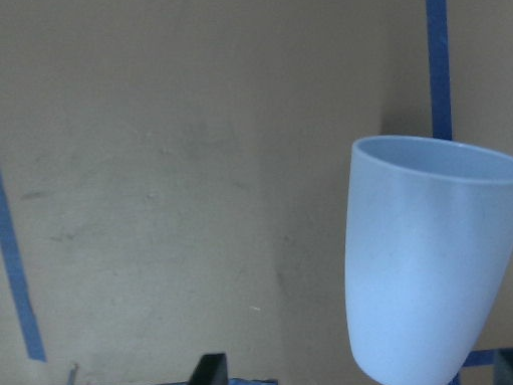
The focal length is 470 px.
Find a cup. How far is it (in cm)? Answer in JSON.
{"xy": [438, 205], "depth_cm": 17.9}
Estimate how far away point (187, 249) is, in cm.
25.2
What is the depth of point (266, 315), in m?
0.261
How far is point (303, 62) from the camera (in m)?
0.231
